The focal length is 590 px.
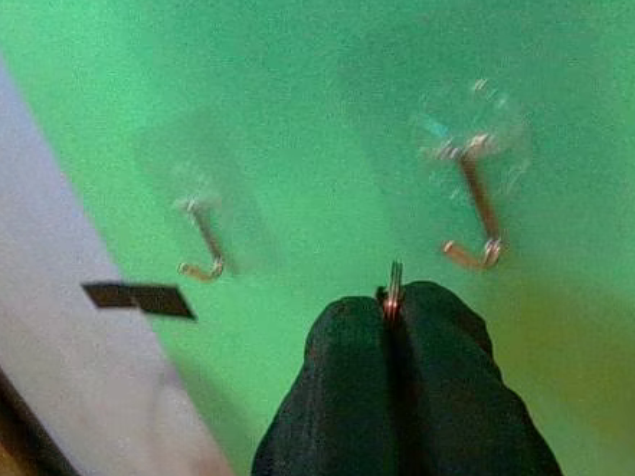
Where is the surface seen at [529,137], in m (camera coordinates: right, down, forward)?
(0.038, -0.018, 0.104)

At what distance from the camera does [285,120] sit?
143 mm

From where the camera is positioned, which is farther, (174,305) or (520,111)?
(174,305)

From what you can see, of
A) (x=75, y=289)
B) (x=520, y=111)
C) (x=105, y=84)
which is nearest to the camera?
(x=520, y=111)

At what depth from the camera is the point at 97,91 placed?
0.197 m

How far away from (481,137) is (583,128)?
1.9cm

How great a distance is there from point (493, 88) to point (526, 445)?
0.065 metres

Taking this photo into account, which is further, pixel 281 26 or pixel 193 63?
pixel 193 63

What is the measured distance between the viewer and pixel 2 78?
24.4cm

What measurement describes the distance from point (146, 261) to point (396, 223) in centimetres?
14.3

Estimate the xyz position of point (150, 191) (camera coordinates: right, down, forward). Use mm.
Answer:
(-59, -16, 208)

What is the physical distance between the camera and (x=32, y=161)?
27.4 cm

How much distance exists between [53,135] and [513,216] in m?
0.197

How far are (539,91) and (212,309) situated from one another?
159 millimetres

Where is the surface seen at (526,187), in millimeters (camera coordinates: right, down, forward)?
(39, -9, 109)

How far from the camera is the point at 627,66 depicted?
3.48 inches

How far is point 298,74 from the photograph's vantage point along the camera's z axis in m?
0.132

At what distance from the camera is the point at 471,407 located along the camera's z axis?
65 millimetres

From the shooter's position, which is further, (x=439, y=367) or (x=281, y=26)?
(x=281, y=26)

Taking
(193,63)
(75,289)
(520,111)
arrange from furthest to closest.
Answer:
(75,289)
(193,63)
(520,111)

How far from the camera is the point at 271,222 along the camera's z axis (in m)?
0.169

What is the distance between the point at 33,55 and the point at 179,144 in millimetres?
78

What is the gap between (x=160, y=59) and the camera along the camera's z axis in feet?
0.541
